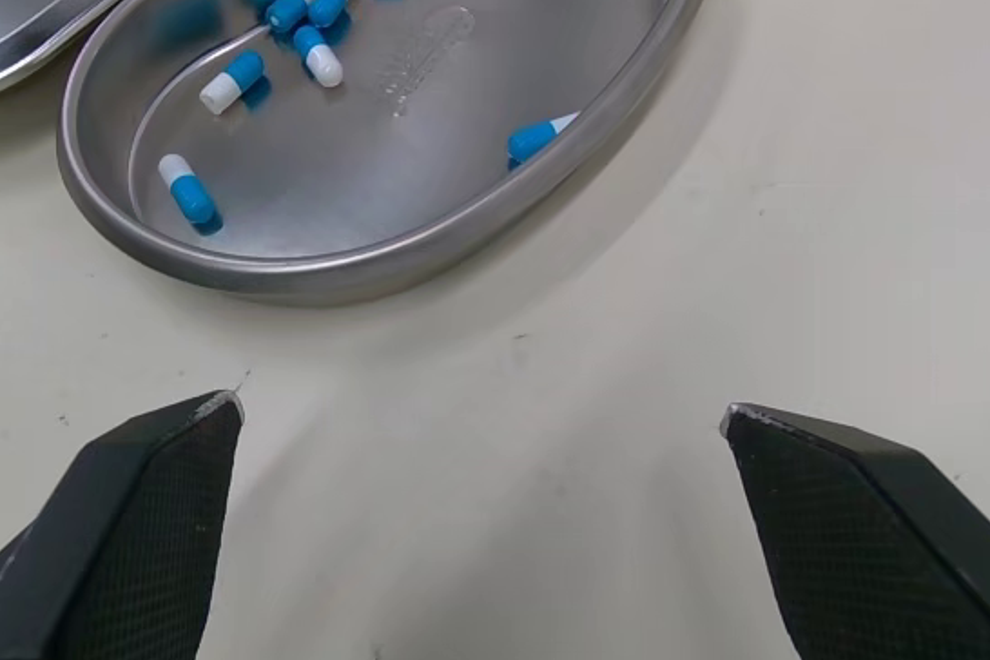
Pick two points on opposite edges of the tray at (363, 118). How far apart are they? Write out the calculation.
True size: about 12.4 cm
Edges: (62, 118), (624, 118)
Size in the image = 624 - 62 = 562 px
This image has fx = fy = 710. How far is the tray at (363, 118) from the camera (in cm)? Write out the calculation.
Distance = focal length * true size / size in the image = 710 * 12.4 / 562 = 15.7 cm
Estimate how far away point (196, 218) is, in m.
0.166
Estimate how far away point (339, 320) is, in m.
0.157
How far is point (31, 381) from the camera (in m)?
0.160
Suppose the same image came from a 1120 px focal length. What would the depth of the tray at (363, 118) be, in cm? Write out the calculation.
Distance = focal length * true size / size in the image = 1120 * 12.4 / 562 = 24.7 cm
